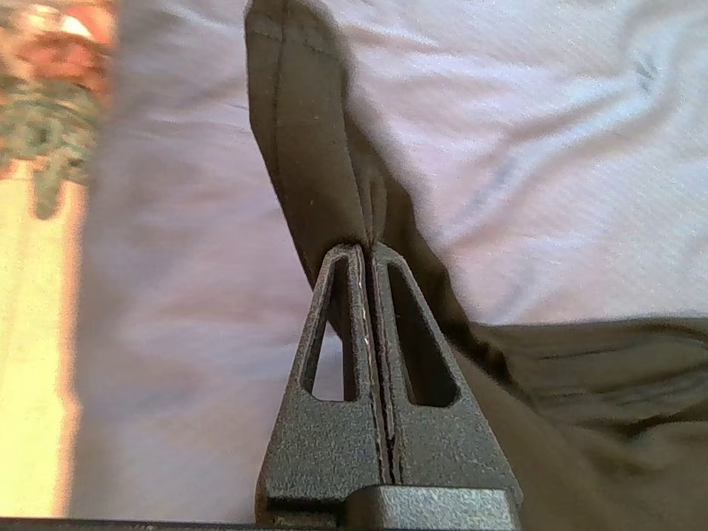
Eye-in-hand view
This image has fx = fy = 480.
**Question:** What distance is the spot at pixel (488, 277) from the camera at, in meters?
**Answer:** 0.285

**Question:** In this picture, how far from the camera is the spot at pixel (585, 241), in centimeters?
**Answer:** 30.8

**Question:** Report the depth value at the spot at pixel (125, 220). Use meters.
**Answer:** 0.259

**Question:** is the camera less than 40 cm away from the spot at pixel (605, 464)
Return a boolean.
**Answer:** True

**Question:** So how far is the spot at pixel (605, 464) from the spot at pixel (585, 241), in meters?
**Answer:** 0.131

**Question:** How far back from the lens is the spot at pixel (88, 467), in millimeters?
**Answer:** 219

